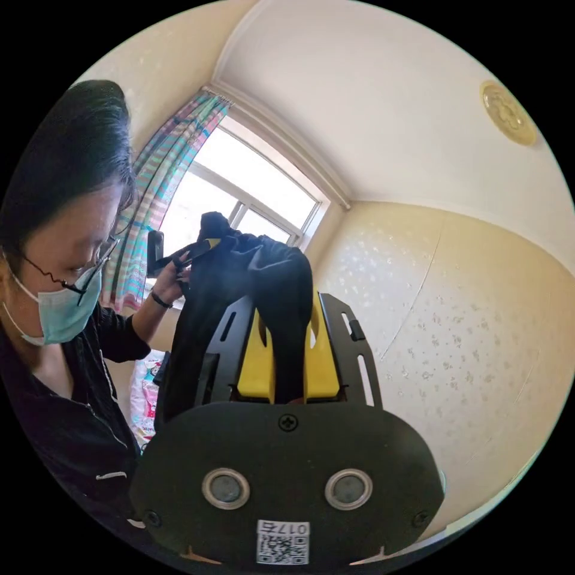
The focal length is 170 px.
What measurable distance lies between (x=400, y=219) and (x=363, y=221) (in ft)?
1.577

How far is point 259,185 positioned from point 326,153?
878 mm

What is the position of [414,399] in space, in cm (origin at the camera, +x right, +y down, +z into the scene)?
(112.2, 94.5, 104.7)

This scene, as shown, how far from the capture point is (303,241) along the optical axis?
7.260ft

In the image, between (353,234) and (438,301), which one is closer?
(438,301)

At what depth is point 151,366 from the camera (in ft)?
3.190

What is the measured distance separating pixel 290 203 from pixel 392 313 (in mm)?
1792

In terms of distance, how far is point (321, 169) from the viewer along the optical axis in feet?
5.492

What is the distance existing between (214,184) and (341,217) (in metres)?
1.704

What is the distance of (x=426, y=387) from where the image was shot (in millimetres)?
1006

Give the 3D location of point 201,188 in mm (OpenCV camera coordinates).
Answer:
(-897, -1087, 1421)

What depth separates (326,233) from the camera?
2.229 metres

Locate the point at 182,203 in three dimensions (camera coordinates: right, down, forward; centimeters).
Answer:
(-107.8, -91.4, 139.4)

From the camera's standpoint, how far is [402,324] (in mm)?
1346

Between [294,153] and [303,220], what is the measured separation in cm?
95.5

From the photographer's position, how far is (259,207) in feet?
6.031

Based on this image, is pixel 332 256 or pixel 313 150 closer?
pixel 313 150

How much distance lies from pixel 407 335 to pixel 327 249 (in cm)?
148.3

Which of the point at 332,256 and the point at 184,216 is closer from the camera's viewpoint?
the point at 184,216

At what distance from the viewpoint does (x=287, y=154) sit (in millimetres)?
1453

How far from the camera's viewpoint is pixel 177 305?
1.606m
